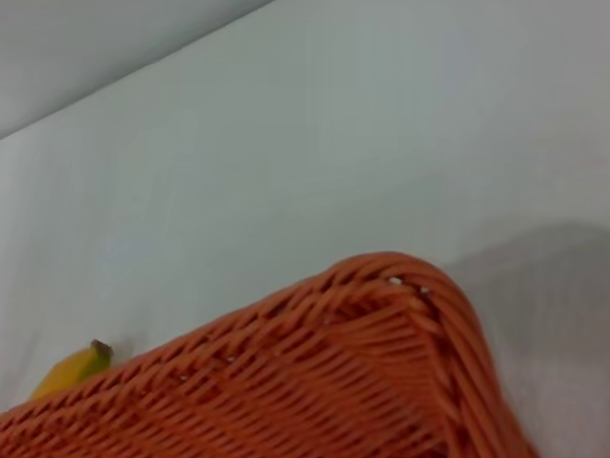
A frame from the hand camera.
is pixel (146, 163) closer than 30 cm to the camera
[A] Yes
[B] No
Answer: [B] No
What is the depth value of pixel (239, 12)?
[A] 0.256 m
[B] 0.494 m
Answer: [B] 0.494 m
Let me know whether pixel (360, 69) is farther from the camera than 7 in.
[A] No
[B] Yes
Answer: [B] Yes
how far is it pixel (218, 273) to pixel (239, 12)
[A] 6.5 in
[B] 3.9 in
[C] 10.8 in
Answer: [A] 6.5 in
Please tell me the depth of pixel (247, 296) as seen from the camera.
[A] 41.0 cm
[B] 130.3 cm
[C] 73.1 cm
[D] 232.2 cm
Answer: [A] 41.0 cm
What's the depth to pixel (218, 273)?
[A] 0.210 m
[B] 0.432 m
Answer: [B] 0.432 m
